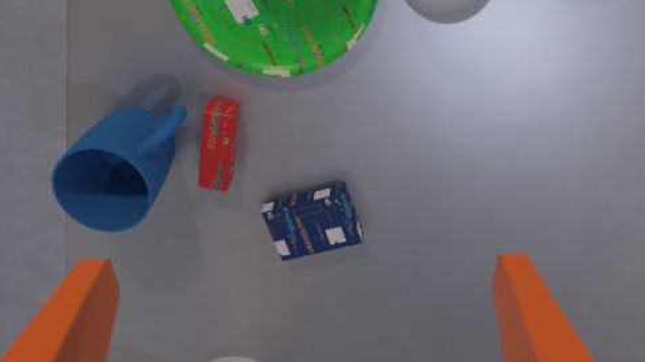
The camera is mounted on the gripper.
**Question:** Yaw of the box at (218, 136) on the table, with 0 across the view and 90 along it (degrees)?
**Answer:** Around 82 degrees.

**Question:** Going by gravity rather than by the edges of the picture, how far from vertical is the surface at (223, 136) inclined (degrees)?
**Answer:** Around 88 degrees.

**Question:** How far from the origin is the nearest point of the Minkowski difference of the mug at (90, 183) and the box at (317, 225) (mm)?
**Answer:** Around 82 millimeters.

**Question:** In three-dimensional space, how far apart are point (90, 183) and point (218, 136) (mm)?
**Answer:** Around 112 millimeters.

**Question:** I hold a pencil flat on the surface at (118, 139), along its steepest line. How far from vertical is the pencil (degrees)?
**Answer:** Around 1 degree.

